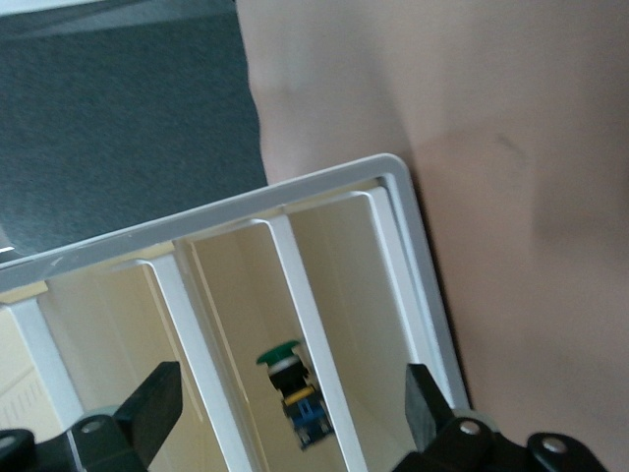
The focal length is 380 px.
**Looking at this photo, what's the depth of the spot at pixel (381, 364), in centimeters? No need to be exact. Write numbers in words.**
twenty-seven centimetres

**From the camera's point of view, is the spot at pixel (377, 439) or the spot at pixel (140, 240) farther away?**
the spot at pixel (377, 439)

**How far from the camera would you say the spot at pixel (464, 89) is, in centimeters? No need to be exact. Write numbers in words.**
eighteen centimetres

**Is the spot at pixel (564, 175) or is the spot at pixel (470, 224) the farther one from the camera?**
the spot at pixel (470, 224)

